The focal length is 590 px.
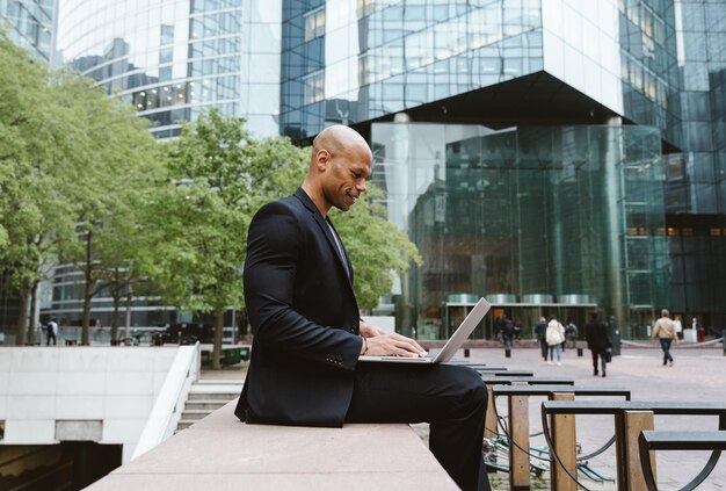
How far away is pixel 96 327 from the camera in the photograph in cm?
4306

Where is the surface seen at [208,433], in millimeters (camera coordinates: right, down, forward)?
(-612, 743, 2328)

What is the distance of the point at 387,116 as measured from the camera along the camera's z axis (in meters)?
39.1

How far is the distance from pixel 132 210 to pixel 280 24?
1078 inches

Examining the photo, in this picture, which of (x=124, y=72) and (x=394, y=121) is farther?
(x=124, y=72)

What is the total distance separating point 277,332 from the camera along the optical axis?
238cm

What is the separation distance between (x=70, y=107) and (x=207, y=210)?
21.7ft

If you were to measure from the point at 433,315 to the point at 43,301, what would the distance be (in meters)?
36.5

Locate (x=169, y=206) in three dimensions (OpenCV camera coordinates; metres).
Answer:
(-6.71, -1.37, 20.45)

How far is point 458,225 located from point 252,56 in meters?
20.1

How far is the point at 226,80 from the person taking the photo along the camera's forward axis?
44625mm

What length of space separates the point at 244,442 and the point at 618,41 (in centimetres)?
4205

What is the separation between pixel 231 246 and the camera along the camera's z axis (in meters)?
20.5

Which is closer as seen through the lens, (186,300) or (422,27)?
(186,300)

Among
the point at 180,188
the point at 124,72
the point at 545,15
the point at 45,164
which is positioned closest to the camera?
the point at 45,164

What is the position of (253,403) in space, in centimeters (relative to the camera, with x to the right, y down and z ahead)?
(-47, 67, 250)

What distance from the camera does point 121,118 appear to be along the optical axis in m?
25.4

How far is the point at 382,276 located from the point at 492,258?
13485 mm

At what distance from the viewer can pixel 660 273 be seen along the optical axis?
3772 cm

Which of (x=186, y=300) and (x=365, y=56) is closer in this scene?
(x=186, y=300)

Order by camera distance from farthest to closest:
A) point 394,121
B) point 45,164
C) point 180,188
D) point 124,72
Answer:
point 124,72 → point 394,121 → point 180,188 → point 45,164

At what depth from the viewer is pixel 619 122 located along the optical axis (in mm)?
39531

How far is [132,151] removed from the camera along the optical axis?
23766 millimetres
